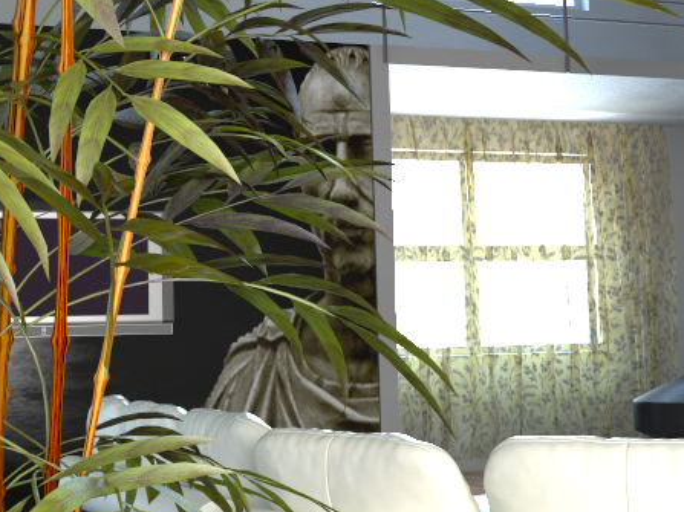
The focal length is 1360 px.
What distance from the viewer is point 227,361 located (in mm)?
7250

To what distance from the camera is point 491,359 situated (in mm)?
14350

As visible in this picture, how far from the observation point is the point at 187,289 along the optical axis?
283 inches

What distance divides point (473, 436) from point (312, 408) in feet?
18.9

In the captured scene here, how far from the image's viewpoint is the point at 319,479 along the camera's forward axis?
91.7 inches

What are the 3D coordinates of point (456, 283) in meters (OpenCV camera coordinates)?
(1.25, 0.30, 14.89)

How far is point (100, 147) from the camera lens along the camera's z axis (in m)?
1.12

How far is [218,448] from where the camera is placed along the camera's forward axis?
107 inches

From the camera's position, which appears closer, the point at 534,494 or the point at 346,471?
the point at 534,494

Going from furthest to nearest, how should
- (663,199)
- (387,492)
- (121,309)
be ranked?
(663,199) → (121,309) → (387,492)

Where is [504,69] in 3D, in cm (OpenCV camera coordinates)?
(96, -110, 798)

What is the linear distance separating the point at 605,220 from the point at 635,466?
1429cm

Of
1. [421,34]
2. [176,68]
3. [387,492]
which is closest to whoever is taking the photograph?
[176,68]

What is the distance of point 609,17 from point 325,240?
12.8ft

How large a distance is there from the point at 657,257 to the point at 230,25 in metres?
15.4

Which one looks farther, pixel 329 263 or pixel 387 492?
pixel 329 263

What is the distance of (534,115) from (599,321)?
11.6 meters

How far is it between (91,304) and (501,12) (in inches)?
236

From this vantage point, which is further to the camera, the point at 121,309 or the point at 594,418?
the point at 594,418

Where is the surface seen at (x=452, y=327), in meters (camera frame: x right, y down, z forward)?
(1.17, 0.76, 14.53)

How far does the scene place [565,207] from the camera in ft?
68.7

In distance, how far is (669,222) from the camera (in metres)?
16.6

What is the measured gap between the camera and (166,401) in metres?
7.11
